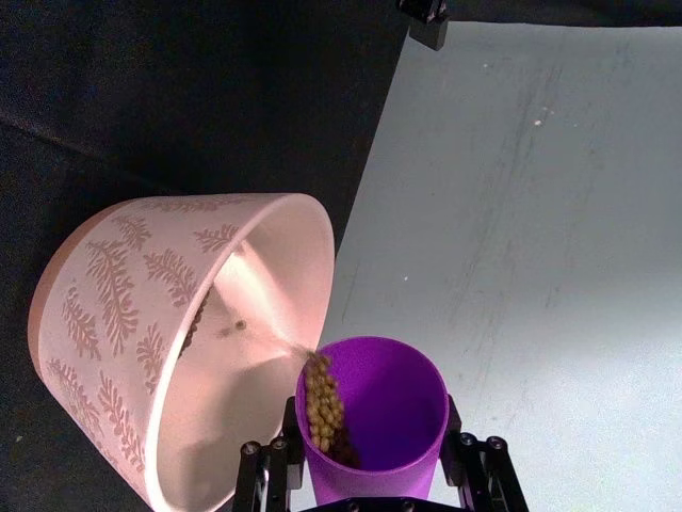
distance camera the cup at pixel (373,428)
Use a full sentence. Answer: The distance from the camera to the cup at pixel (373,428) is 0.171 metres.
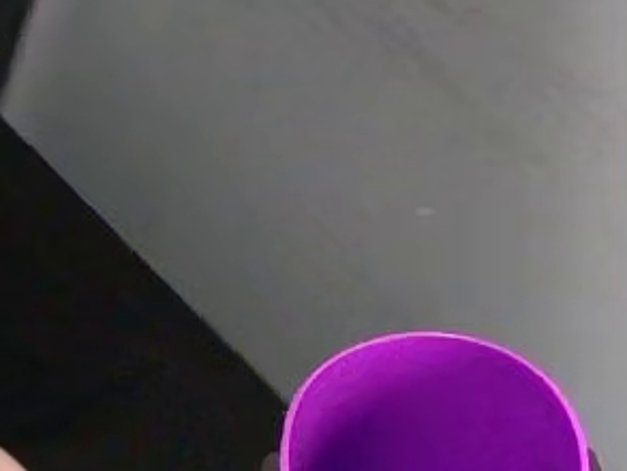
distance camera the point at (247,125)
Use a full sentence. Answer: The distance from the camera to the point at (247,125) is 0.829 metres.
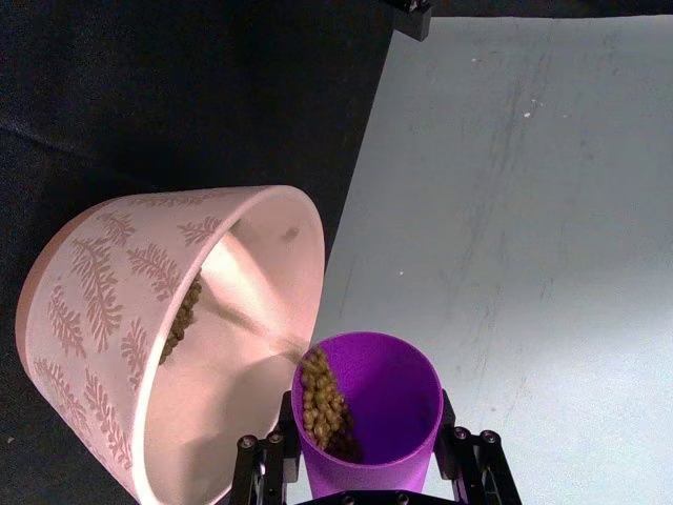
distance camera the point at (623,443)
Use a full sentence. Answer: The distance from the camera to the point at (623,443) is 0.624 metres.
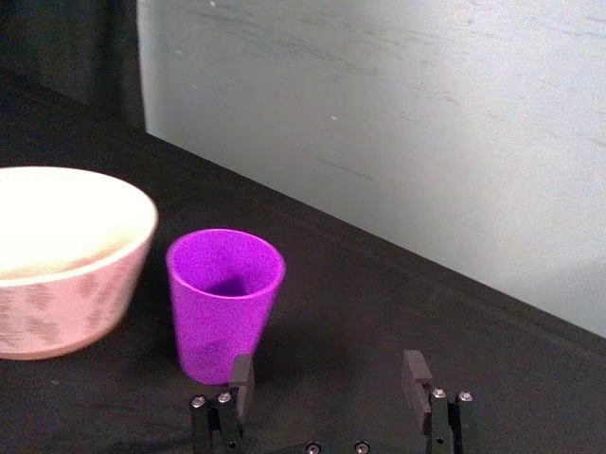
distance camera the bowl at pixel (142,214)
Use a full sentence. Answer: The distance from the camera to the bowl at pixel (142,214) is 0.261 metres.
